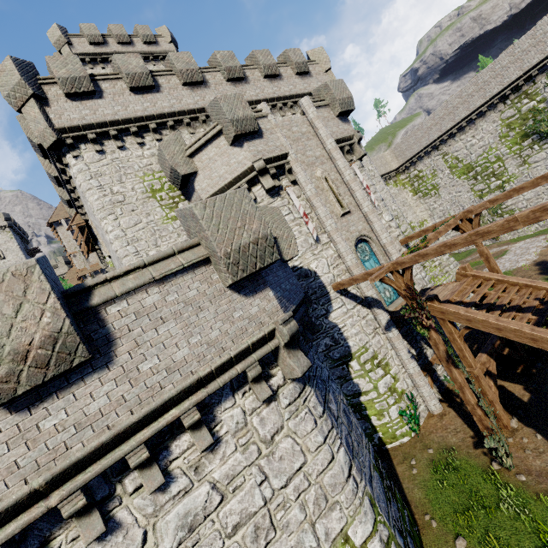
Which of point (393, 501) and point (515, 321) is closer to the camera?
point (393, 501)

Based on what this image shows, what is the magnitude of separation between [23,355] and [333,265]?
1146 cm

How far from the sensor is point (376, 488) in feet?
24.4

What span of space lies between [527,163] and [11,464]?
38.7 m

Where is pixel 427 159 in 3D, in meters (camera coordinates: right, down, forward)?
(18.62, -13.85, 33.19)

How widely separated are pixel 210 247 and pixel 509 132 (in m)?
34.6

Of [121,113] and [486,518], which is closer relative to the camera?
[486,518]

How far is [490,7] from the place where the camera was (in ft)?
250

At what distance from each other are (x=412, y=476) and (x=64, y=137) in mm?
20931

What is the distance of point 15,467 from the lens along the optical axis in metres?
4.00

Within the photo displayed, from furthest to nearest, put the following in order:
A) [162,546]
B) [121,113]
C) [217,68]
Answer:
[217,68] > [121,113] > [162,546]

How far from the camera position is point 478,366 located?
10547mm

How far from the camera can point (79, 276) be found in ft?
129

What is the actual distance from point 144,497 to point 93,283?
13.0ft

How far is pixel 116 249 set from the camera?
12.9 meters

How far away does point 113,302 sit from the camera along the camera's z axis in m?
5.06

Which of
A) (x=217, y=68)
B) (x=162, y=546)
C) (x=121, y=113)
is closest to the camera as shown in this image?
(x=162, y=546)

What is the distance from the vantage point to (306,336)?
8430 millimetres

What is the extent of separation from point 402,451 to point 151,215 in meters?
16.1

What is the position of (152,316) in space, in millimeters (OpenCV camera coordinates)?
(-2330, 815, 5270)

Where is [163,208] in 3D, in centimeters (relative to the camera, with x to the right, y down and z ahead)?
(-564, -336, 1404)

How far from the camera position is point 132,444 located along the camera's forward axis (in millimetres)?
4676
